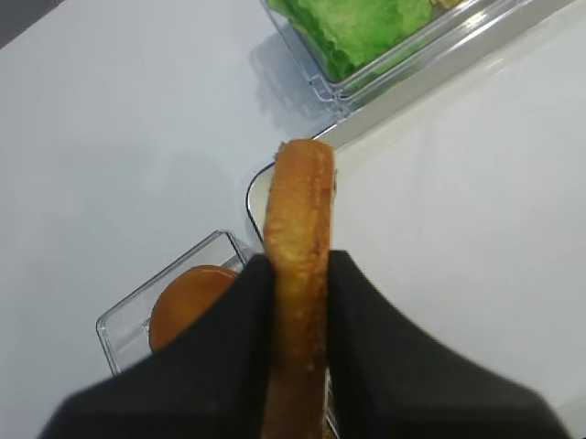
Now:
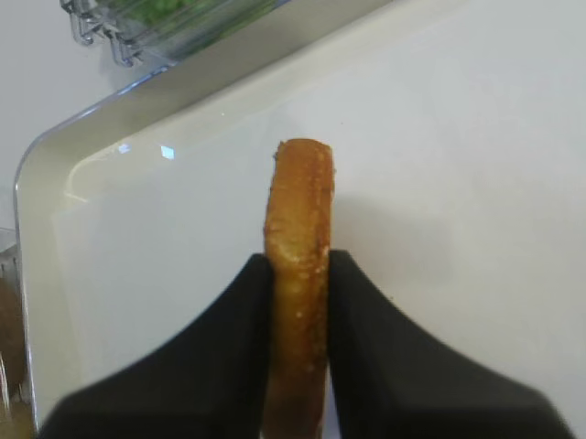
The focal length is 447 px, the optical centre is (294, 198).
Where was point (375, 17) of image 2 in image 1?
[480, 61]
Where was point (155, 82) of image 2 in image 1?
[343, 122]
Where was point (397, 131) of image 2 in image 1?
[515, 122]
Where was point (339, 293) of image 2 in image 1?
on the gripper
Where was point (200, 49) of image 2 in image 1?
[375, 96]
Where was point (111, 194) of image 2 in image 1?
hidden
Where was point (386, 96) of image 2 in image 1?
[502, 104]
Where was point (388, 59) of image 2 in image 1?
[496, 83]
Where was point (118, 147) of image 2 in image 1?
hidden
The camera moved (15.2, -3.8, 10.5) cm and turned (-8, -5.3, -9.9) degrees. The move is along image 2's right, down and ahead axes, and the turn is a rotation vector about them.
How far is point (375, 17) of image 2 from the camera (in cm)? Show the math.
Same point in image 1: (480, 61)
Lens distortion: small
Without the rotation = (480, 61) rotated by (8, 5.3, 9.9) degrees = (571, 23)
Parallax in x = 571 - 375 = 196 px
Pixels from centre = 571 - 294 = 277 px
Depth = (focal length * move right - pixels from centre * move ahead) / parallax = (447 * 15.2 - 277 * 10.5) / 196 = (6794.4 - 2908.5) / 196 = 3885.9 / 196 = 19.8 cm
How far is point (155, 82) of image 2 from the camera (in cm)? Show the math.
Same point in image 1: (343, 122)
Lens distortion: small
Without the rotation = (343, 122) rotated by (8, 5.3, 9.9) degrees = (406, 68)
Parallax in x = 406 - 155 = 251 px
Pixels from centre = 406 - 294 = 112 px
Depth = (focal length * move right - pixels from centre * move ahead) / parallax = (447 * 15.2 - 112 * 10.5) / 251 = (6794.4 - 1176) / 251 = 5618.4 / 251 = 22.4 cm
